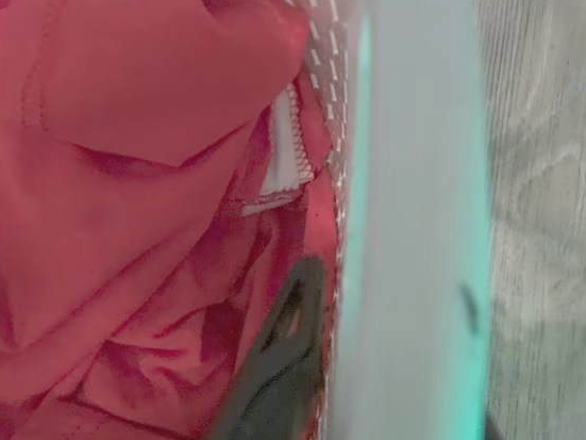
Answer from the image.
Looking at the surface at (60, 437) and the surface at (580, 15), what sits nearer the lens is the surface at (60, 437).
The surface at (79, 433) sits 6.4 inches from the camera.
Along the camera's viewing axis, the surface at (507, 109) is 8.3 inches out.
